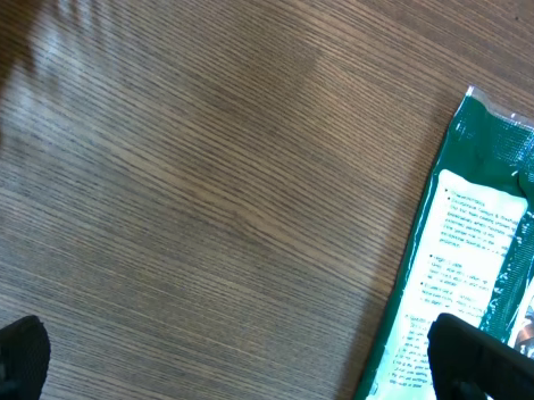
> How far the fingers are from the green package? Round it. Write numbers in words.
Eighteen centimetres
